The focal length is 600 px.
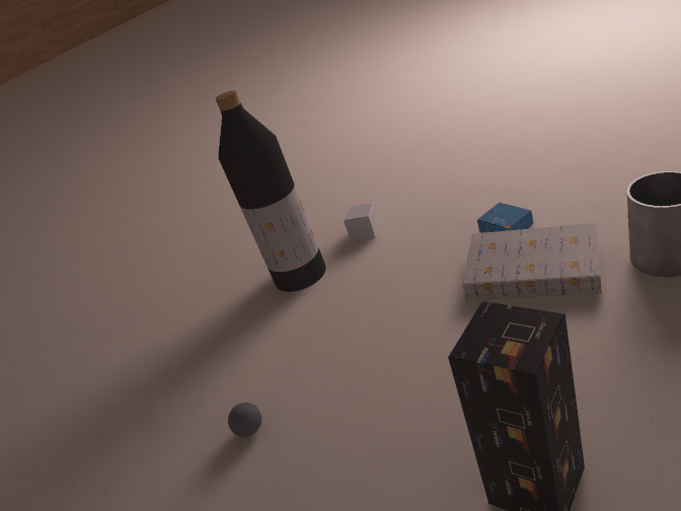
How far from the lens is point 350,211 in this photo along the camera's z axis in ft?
3.367

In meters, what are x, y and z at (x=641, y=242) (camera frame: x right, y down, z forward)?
(0.372, -0.016, 0.730)

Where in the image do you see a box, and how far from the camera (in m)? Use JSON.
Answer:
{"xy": [505, 219], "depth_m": 0.901}

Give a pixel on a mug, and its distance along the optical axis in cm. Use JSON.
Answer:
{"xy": [669, 228], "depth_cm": 69.6}

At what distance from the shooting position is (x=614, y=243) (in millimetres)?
818

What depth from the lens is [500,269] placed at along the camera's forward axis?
0.802 m

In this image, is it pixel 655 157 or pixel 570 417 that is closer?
pixel 570 417

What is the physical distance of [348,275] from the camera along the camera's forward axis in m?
0.951

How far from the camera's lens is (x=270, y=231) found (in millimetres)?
899

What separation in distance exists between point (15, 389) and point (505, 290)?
2.499 ft

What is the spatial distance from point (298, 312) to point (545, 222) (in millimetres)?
399

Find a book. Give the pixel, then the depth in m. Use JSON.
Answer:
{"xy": [533, 263], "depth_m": 0.791}

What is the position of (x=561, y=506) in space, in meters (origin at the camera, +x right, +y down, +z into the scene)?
(0.190, 0.215, 0.511)

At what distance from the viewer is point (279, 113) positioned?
1733 mm

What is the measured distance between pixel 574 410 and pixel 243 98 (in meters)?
1.664

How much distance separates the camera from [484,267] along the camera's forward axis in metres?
0.815

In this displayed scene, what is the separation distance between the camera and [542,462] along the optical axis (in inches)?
18.84

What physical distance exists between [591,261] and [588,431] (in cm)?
24.7

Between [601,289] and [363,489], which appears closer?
[363,489]

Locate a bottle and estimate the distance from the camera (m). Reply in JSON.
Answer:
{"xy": [268, 197], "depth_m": 0.870}

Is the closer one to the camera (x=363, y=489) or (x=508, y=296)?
(x=363, y=489)
